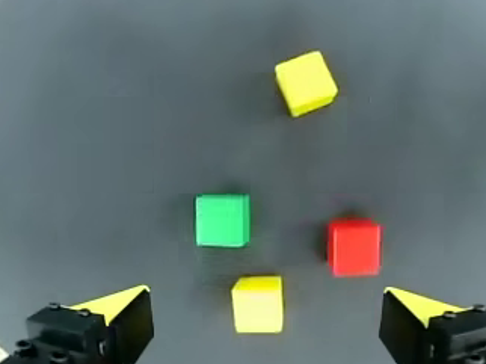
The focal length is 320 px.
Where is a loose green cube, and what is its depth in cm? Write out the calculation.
Position in the image: (224, 218)
Opposite edges: (195, 221), (249, 221)
Size in pixels = 249 - 195 = 54 px
Actual size ≈ 3.4 cm
Distance from the camera = focal length × actual size / size in pixels = 320 × 3.4 / 54 = 20.1 cm
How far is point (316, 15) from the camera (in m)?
0.22
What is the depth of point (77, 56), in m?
0.23
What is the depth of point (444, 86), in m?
0.21
